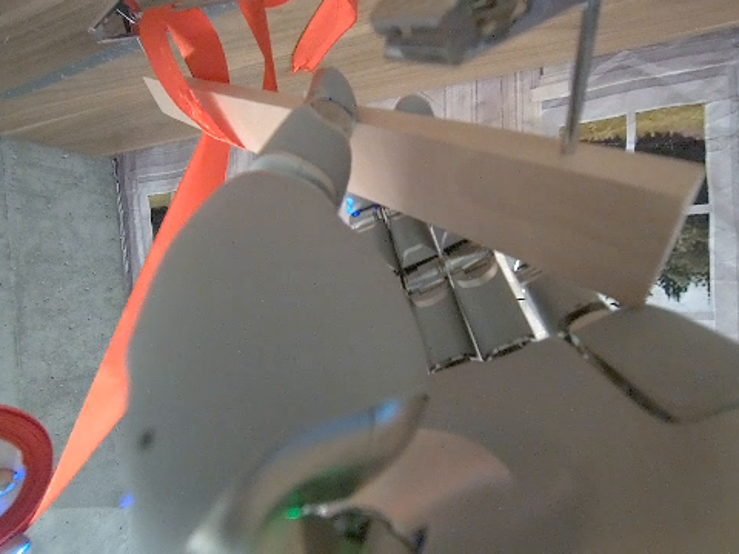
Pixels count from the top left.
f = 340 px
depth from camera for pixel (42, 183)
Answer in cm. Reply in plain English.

Looks like 82 centimetres.

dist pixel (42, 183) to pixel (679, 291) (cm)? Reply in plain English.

Around 122 centimetres.

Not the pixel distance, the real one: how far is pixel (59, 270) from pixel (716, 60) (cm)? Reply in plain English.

Roughly 126 centimetres.

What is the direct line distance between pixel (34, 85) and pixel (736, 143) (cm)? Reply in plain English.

Around 98 centimetres.

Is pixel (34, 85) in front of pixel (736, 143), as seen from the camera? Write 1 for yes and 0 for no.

0

